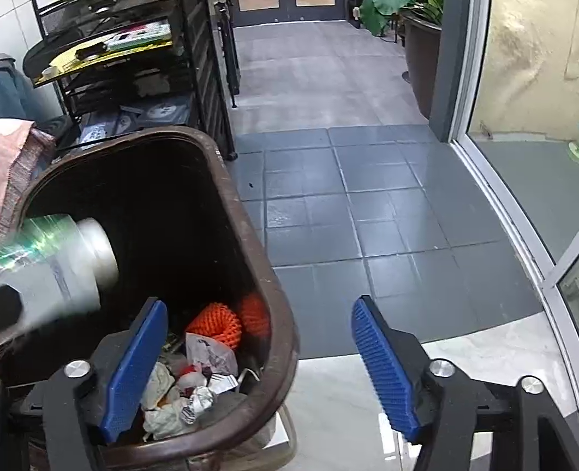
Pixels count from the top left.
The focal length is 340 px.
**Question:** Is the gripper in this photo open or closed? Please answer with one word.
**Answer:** Open

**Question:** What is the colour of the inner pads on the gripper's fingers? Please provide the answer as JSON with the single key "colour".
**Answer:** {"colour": "blue"}

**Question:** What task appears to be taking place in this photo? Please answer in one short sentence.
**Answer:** An item is being discarded into a waste bin.

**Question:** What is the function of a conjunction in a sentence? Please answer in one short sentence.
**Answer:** A conjunction joins words, phrases or clauses together.

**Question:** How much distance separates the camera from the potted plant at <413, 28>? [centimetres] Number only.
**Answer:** 144

